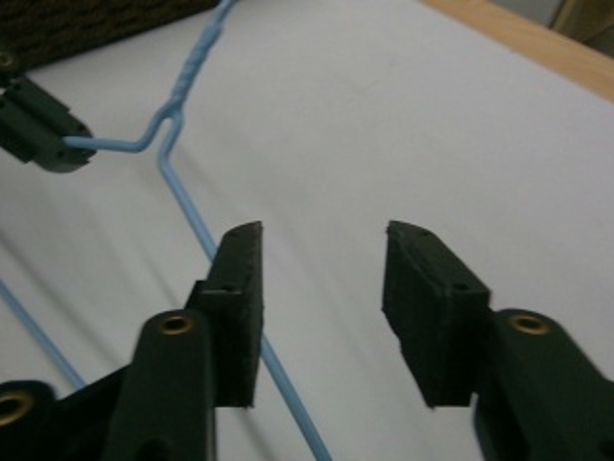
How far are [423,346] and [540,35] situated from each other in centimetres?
42.5

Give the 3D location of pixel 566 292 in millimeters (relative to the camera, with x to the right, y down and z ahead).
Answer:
(133, 32, 219)

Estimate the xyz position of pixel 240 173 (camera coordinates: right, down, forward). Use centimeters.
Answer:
(-4.2, -3.6, 26.4)

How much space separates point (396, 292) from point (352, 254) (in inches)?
5.31

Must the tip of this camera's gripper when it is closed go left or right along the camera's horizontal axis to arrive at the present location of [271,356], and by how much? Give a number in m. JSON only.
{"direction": "left", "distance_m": 0.021}

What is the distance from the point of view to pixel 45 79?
12.53 inches

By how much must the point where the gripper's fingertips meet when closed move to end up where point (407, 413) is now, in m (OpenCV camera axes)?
(0.040, 0.073, 0.070)

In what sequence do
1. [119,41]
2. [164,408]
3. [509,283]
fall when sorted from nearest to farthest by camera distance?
1. [164,408]
2. [509,283]
3. [119,41]

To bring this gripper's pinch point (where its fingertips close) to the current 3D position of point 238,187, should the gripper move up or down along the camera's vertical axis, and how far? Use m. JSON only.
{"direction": "up", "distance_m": 0.033}

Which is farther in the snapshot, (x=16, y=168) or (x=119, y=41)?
(x=119, y=41)

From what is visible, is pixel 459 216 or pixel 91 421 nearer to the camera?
pixel 91 421

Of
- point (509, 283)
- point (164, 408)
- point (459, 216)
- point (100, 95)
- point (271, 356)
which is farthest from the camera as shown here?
point (100, 95)

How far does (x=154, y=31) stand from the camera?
0.362 meters

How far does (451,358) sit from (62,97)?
0.336 m

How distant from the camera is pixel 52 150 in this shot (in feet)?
0.546

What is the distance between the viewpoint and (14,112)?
0.525ft

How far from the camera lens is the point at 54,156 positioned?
167mm

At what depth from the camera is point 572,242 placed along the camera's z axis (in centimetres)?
23.8

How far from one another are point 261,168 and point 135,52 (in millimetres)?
175

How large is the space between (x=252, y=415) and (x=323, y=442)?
3.2 centimetres

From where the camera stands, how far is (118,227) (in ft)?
0.777

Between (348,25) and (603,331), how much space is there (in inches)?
11.95

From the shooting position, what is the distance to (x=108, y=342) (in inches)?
7.75

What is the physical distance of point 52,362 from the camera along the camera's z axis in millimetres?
190

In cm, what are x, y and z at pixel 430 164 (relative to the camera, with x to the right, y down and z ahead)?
(7.9, -4.3, 27.2)

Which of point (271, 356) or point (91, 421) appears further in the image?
point (271, 356)

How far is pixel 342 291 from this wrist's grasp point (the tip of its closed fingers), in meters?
0.108
